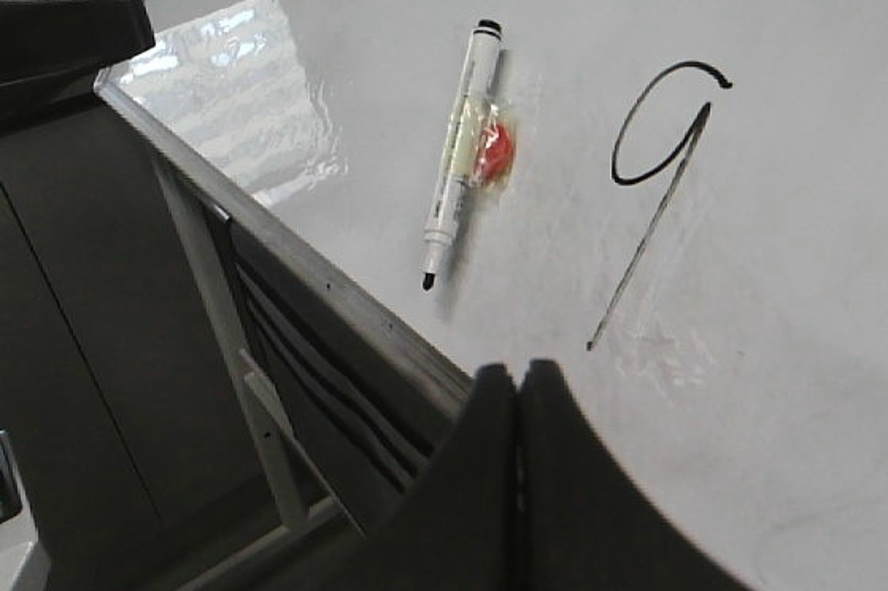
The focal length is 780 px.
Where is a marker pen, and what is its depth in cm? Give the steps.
Pixel: (471, 105)
Endpoints: (425, 288), (492, 21)
Span in the image = sqrt((492 - 425)**2 + (288 - 21)**2) = 275 px
Actual span ~ 13.6 cm
Distance from the camera = focal length * actual span / span in the image = 780 * 13.6 / 275 = 38.6 cm
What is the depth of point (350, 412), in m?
0.492
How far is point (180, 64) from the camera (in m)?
0.693
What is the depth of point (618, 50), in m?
0.359
